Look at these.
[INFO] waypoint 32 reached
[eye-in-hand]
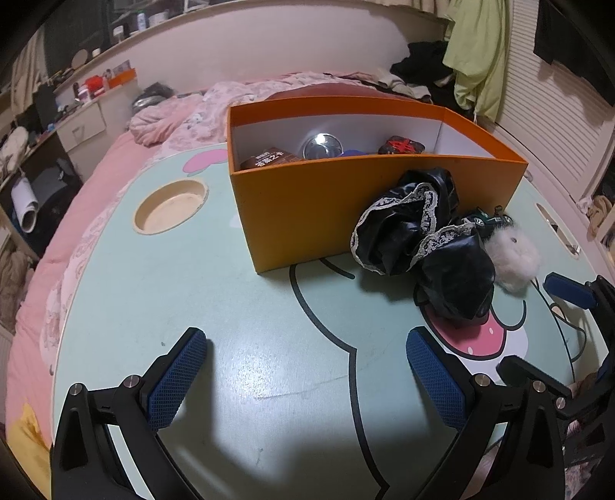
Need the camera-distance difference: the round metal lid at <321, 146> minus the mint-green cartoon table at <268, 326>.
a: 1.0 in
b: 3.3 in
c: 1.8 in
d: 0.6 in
b
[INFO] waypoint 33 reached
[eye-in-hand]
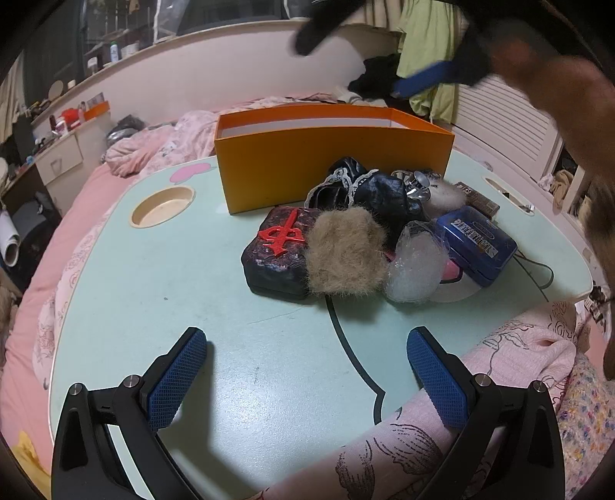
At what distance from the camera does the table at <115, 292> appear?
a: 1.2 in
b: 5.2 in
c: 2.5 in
b
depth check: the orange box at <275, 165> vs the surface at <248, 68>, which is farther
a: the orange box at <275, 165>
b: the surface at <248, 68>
b
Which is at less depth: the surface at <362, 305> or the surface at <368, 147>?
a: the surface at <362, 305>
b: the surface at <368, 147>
a
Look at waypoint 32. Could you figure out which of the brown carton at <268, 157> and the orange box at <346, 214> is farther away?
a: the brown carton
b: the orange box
a
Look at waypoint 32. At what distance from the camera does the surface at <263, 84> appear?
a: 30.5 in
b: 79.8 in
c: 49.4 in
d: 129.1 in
a
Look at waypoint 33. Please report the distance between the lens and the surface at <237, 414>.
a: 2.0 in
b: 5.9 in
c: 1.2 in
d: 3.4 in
d
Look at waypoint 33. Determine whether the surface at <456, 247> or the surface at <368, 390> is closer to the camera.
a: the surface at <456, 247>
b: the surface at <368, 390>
b
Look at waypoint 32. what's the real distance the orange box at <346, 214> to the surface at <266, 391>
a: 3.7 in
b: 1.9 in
a
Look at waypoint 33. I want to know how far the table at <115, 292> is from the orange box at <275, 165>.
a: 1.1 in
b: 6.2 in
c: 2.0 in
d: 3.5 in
b
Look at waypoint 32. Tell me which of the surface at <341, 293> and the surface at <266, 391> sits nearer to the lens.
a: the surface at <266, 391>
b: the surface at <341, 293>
a
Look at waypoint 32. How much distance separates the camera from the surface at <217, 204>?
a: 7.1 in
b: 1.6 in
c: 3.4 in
a
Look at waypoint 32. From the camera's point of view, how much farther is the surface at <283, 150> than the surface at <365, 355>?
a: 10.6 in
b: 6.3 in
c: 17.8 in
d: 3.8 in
d
